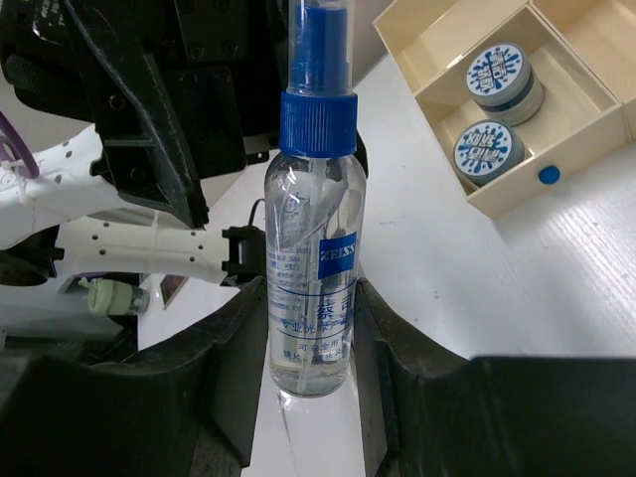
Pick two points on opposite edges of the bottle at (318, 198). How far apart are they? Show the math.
Real span ≈ 2.9 cm
Edges: (265, 198), (364, 198)
Span in the image = 364 - 265 = 99 px
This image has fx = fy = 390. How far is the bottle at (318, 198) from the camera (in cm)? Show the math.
Distance = focal length · real span / span in the image = 390 · 2.9 / 99 = 11.4 cm
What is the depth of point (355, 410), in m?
0.496
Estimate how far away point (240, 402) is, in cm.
9.6
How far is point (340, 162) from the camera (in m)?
0.110
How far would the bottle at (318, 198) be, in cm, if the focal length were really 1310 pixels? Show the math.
Distance = focal length · real span / span in the image = 1310 · 2.9 / 99 = 38.4 cm
